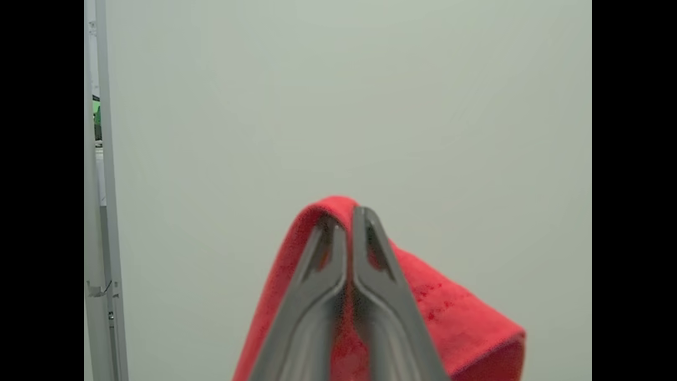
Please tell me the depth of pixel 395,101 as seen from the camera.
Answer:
650 millimeters.
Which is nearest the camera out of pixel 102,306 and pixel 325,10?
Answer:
Pixel 325,10.
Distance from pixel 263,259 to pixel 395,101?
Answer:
359 millimeters.
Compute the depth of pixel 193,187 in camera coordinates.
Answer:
764 millimeters.
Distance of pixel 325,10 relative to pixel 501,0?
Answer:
267 millimeters.
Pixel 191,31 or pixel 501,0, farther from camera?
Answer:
Pixel 191,31.
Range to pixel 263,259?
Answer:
736 millimeters.
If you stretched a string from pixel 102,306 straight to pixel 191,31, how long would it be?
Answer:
579 millimeters.
